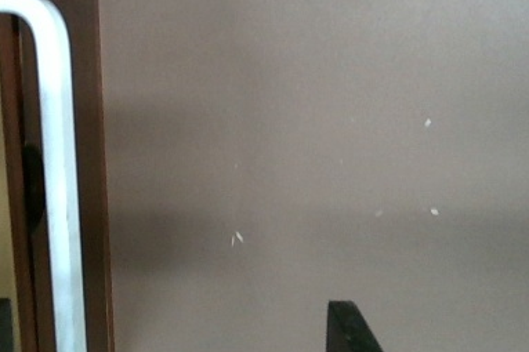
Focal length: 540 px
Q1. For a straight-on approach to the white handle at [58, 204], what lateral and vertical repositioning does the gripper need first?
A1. Centering the claw on the white handle at [58, 204] means moving it 3.9 centimetres to the left and 3.4 centimetres up.

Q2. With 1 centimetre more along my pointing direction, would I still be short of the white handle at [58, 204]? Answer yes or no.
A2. Yes.

